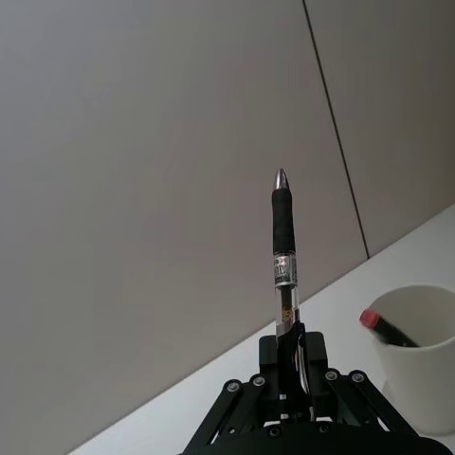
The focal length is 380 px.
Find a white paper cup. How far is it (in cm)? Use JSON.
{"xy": [429, 374], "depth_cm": 28.5}
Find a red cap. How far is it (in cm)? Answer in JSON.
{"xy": [371, 317], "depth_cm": 26.7}
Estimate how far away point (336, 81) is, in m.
0.543
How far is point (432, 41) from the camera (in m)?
0.623
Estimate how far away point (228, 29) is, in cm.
45.4
